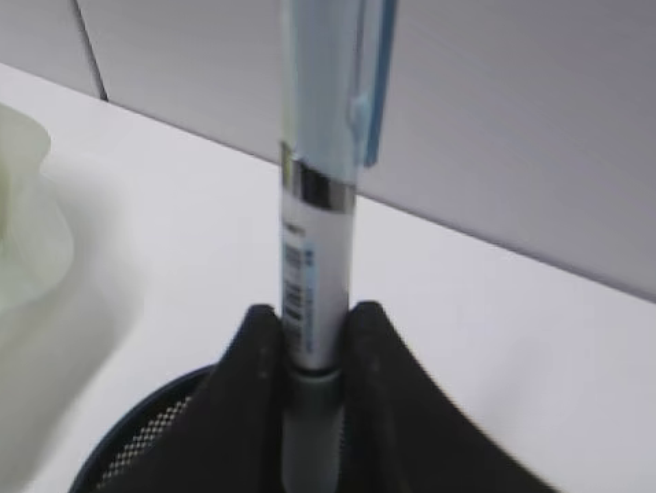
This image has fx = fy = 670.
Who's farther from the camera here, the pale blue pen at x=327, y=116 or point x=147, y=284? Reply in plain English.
Comparing the pale blue pen at x=327, y=116 with point x=147, y=284, the object at greater depth is point x=147, y=284.

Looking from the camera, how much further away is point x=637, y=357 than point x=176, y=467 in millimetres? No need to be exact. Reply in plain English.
Depth-wise, point x=637, y=357 exceeds point x=176, y=467 by 201 mm.

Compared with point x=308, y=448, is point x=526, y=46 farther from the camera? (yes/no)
yes

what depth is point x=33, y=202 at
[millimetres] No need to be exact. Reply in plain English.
Along the camera's viewing axis, point x=33, y=202 is 266 mm out.

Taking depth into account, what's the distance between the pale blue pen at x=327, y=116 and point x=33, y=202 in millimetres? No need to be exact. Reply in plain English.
Point x=33, y=202 lies at a distance from the pale blue pen at x=327, y=116 of about 213 mm.

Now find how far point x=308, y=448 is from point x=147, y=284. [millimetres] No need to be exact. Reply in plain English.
The 3D distance between point x=147, y=284 and point x=308, y=448 comes to 189 mm.

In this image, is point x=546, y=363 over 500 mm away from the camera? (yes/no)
no

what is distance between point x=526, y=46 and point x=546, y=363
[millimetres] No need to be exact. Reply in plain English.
From point x=526, y=46 to point x=546, y=363 it is 124 mm.

